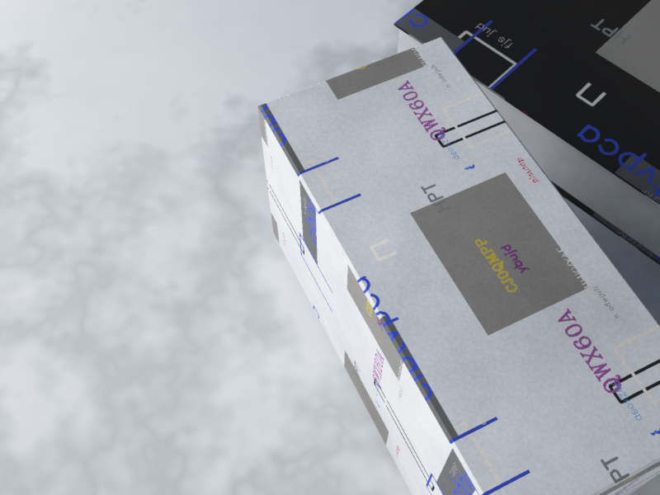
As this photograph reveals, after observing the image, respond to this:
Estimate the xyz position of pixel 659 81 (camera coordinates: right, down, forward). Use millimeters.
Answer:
(122, -62, 297)

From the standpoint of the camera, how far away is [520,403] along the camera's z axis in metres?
0.189

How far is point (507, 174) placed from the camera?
0.221m

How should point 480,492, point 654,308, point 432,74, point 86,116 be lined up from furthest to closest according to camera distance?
1. point 86,116
2. point 654,308
3. point 432,74
4. point 480,492

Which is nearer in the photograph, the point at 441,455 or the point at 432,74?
the point at 441,455

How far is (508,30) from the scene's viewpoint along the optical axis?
0.309 meters

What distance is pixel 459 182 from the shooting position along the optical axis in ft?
0.720

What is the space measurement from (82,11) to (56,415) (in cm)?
18.5

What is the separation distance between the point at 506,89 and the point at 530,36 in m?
0.029

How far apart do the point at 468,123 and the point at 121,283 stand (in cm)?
13.7

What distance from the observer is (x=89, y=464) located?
25.5 cm

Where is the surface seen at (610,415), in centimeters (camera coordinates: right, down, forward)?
(6.5, 3.9, 18.7)

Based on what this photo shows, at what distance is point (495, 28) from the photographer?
310 millimetres

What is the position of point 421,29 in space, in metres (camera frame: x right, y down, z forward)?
(0.035, -0.084, 0.310)

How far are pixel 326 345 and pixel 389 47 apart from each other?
14.0cm

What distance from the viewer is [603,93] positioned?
294mm

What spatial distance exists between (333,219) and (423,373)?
0.159 feet

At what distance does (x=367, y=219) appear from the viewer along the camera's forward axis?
21.4 centimetres

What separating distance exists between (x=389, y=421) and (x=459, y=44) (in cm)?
14.9

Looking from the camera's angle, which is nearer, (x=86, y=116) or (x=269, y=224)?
(x=269, y=224)

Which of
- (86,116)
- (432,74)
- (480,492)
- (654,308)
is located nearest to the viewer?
(480,492)

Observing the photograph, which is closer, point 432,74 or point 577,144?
point 432,74

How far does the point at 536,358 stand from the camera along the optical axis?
19.4cm
